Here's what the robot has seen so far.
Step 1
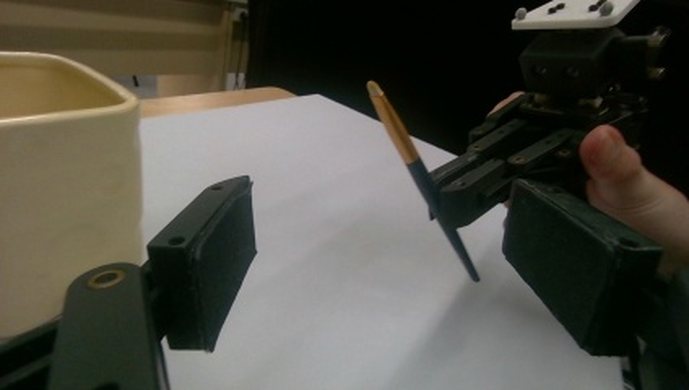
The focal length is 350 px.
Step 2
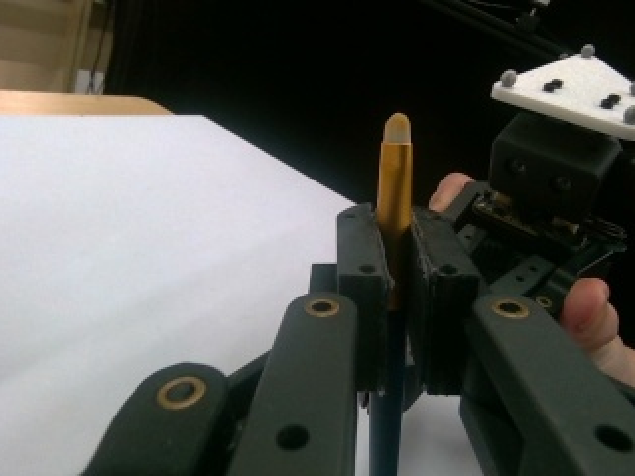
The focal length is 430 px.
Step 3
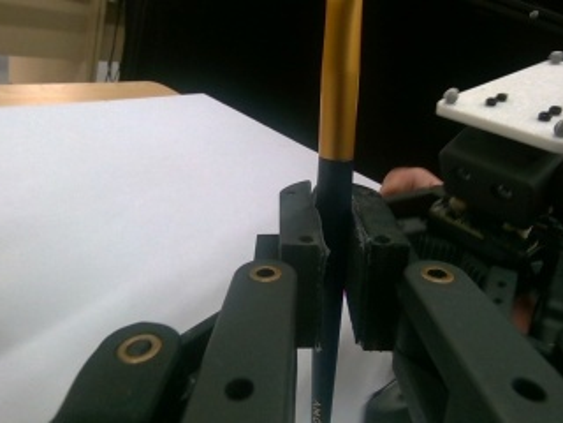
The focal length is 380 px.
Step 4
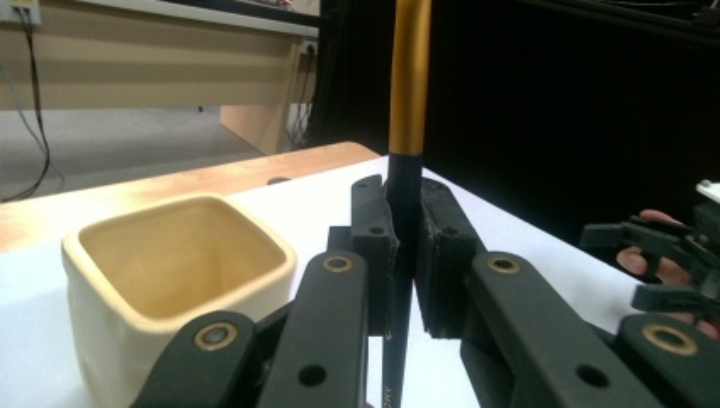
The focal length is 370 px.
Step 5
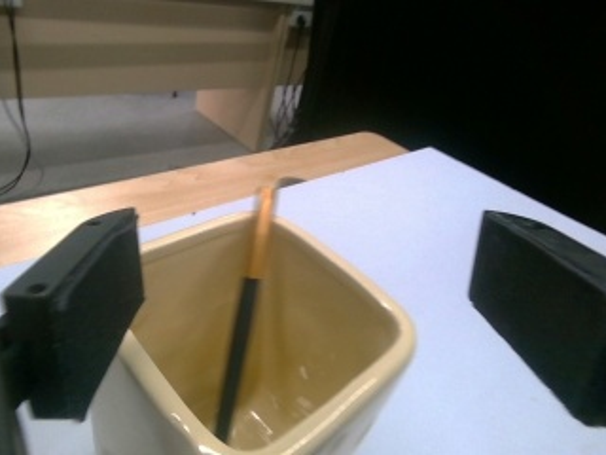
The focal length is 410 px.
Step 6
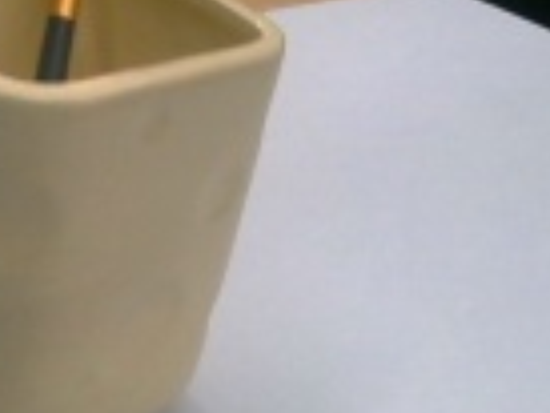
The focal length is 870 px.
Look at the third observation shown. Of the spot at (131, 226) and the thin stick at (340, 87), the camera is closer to the thin stick at (340, 87).
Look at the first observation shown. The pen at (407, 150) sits 15.2 centimetres from the camera.
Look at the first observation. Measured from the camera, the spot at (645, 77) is 17.4 centimetres away.
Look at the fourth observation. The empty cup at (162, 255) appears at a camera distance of 20.9 centimetres.
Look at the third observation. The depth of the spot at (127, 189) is 33.2 centimetres.
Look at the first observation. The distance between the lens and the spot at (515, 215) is 9.9 centimetres.
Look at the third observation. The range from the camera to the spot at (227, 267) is 29.2 centimetres.
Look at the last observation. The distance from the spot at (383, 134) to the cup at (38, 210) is 29.4 centimetres.
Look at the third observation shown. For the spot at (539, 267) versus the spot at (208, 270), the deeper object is the spot at (208, 270).
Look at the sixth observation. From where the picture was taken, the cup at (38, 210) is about 15.9 centimetres away.
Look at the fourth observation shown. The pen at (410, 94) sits 8.7 centimetres from the camera.
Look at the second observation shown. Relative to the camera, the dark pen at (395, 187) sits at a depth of 9.8 centimetres.
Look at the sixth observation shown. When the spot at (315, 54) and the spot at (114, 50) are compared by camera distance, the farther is the spot at (315, 54).
